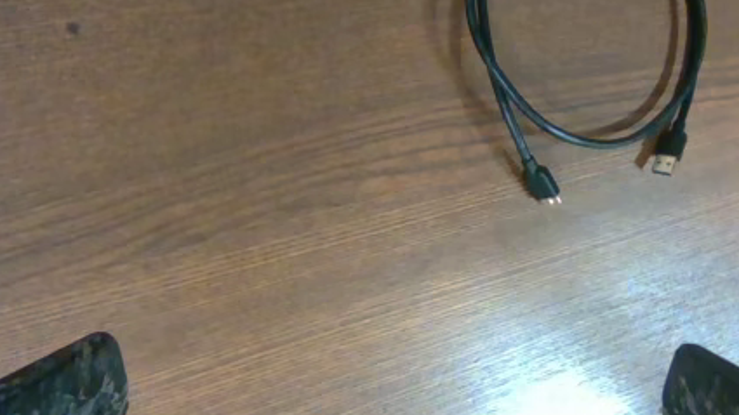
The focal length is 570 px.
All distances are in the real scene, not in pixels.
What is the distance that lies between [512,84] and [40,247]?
25.9 cm

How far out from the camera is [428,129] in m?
0.315

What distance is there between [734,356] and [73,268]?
0.412 metres

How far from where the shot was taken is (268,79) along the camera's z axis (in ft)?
0.958

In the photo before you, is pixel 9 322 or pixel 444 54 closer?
pixel 9 322

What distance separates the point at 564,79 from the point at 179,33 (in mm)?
221

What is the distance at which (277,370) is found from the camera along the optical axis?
29.9 cm

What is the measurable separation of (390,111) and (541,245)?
12.3 centimetres

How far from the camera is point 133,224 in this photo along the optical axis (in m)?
0.279

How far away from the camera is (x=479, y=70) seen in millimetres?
322

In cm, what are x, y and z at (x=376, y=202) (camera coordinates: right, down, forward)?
(0.4, -0.3, 31.0)

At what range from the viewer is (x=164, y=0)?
0.911ft

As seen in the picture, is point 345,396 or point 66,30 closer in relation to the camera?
point 66,30

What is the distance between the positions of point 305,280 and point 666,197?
0.241 m

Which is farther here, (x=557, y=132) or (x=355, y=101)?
(x=557, y=132)

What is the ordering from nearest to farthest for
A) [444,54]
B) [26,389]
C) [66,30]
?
[26,389] < [66,30] < [444,54]

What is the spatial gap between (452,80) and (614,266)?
0.158 m

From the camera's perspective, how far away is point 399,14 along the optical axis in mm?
308

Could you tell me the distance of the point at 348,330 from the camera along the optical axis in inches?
12.14

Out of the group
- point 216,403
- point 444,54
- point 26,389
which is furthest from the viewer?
point 444,54

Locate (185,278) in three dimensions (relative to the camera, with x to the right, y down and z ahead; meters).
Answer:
(-0.090, 0.034, 0.286)

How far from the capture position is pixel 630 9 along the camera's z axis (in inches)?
13.70

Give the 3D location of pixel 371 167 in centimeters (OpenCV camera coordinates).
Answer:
(0.1, -2.2, 30.8)
